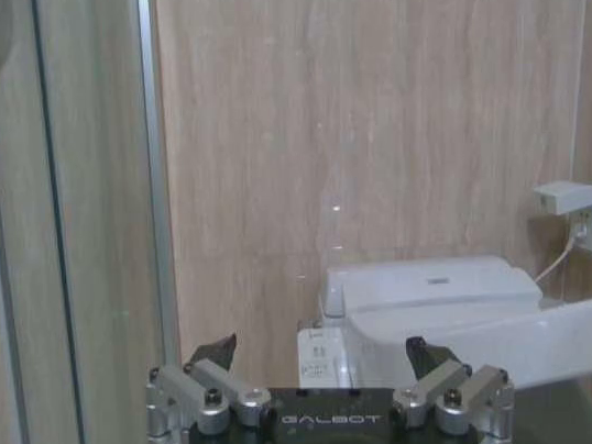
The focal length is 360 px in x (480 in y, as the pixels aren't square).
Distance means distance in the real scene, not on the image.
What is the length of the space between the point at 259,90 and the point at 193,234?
1.014 ft

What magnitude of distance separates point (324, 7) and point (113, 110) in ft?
1.619

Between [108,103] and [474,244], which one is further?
[474,244]

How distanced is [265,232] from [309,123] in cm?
22.8

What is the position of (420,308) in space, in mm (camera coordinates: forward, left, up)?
(619, -221, -115)

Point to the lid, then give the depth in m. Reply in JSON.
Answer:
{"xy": [437, 287], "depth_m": 0.662}

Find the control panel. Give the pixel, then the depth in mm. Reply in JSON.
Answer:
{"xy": [320, 361], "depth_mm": 629}

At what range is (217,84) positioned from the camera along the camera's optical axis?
0.858 m

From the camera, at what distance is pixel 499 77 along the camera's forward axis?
0.877 meters

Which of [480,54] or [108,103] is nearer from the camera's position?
[108,103]

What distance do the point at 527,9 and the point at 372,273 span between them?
639mm

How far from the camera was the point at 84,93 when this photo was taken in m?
0.668

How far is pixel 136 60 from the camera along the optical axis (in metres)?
0.807

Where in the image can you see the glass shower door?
(52, 220)

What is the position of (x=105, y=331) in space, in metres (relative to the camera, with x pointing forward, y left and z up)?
(0.714, 0.377, -0.163)

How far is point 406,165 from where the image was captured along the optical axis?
2.929 ft

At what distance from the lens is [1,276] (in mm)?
514

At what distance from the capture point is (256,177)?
0.883 metres

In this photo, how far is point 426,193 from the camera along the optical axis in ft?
2.962

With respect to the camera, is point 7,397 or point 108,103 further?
point 7,397
